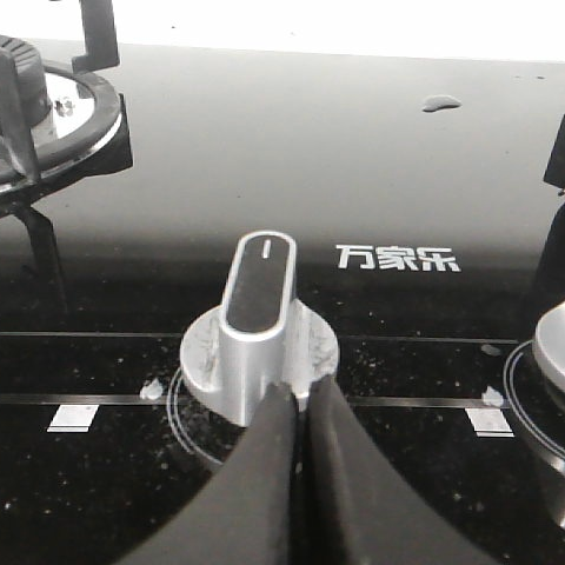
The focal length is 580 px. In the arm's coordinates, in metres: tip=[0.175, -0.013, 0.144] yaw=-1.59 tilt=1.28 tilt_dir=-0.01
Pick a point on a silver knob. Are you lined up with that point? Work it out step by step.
Silver knob: pixel (258, 319)
Spot straight below the gripper: (296, 515)
Gap right in the image ~ -0.010 m
Gap up in the image ~ 0.025 m
Image right, in the arm's axes = (cos(yaw), sin(yaw)) = (cos(-1.59), sin(-1.59)) = (-0.019, -1.000)
Image up, in the arm's axes = (-sin(yaw), cos(yaw)) = (1.000, -0.019)
Move = gap right * image right + gap up * image up = -0.010 * (-0.019, -1.000) + 0.025 * (1.000, -0.019) = (0.025, 0.010) m
Target = tip + move = (0.175, -0.013) + (0.025, 0.010) = (0.200, -0.003) m
Length of the move = sqrt(0.025**2 + 0.010**2) = 0.027 m
Lined up (within 0.02 m)? 0.027 >= 0.02, so no
